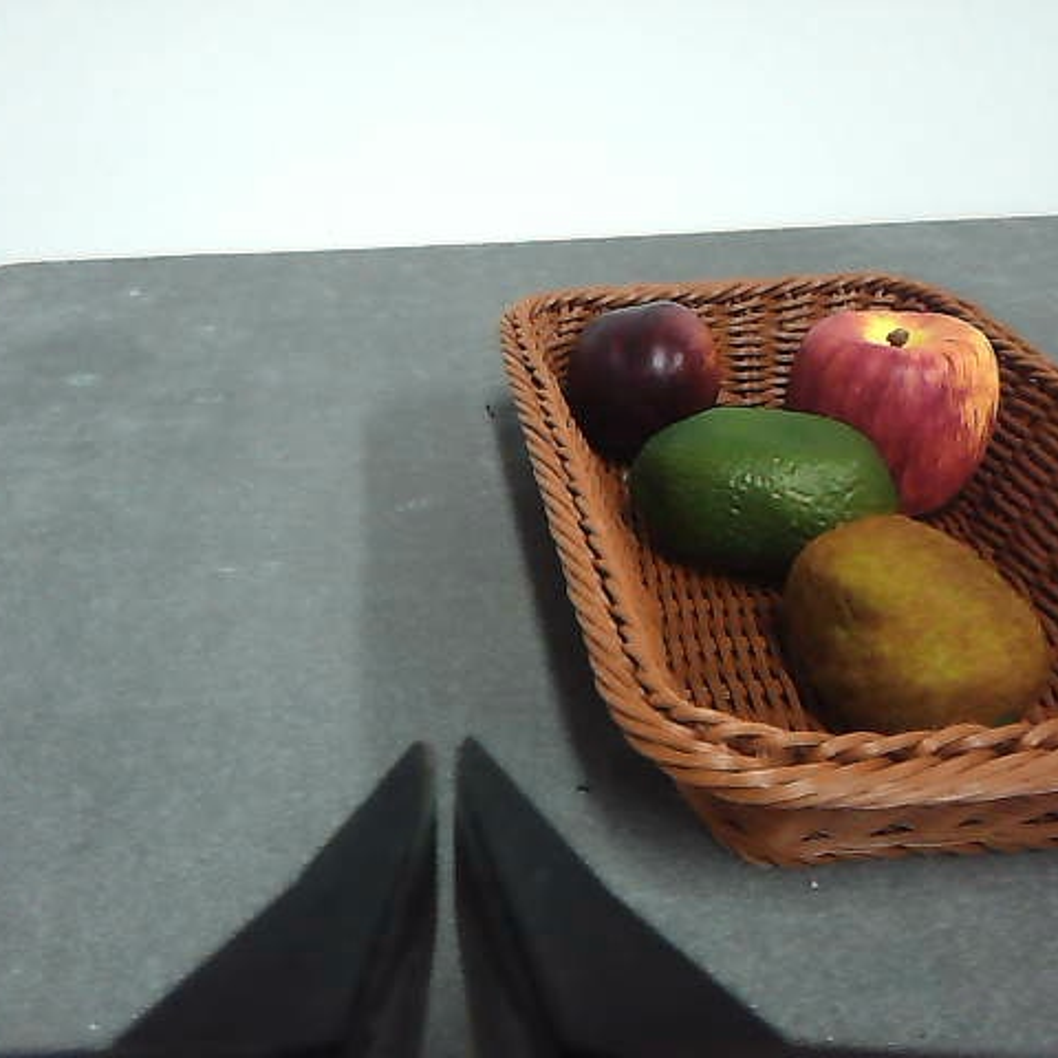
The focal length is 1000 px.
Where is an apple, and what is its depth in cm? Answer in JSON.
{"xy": [907, 375], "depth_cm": 33.2}
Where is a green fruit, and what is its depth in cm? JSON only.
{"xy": [735, 486], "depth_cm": 31.3}
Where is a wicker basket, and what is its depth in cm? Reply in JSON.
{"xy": [1054, 468], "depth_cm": 33.5}
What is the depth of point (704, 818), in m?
0.246
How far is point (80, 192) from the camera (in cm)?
66.2
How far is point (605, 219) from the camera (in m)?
0.699
